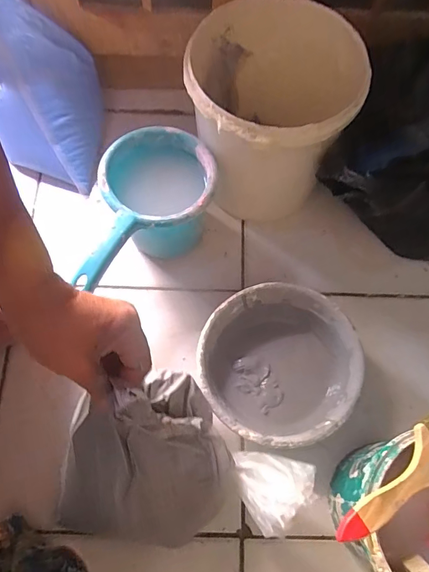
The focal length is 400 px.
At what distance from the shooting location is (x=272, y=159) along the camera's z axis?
0.492 metres

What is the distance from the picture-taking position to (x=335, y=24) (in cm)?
52.8

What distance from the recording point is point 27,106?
613 millimetres

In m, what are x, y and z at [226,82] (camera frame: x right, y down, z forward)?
(0.016, -0.263, 0.564)

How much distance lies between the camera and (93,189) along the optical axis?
25.00 inches

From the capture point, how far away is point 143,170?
543 millimetres

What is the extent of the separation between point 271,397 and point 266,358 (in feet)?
0.172

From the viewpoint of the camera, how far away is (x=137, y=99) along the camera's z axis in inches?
27.82

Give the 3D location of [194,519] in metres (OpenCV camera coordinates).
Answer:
(-0.021, 0.243, 0.391)

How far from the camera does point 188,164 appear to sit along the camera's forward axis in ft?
1.770

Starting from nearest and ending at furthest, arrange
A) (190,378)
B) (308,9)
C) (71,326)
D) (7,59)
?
(71,326)
(190,378)
(308,9)
(7,59)

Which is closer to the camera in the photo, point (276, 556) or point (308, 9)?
point (276, 556)

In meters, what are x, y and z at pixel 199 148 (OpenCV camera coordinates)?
(-0.019, -0.171, 0.536)

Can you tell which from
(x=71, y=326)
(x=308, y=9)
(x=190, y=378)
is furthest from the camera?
(x=308, y=9)

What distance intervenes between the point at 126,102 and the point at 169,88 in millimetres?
74

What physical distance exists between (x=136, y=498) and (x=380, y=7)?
69.6 centimetres

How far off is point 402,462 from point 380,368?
206mm

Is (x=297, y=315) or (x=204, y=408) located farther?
(x=297, y=315)

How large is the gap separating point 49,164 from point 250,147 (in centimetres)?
33.2

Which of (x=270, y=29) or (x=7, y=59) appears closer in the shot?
(x=270, y=29)

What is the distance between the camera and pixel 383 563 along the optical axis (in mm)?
313

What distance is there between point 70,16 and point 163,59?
13.9 centimetres

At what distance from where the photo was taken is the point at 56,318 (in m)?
0.279
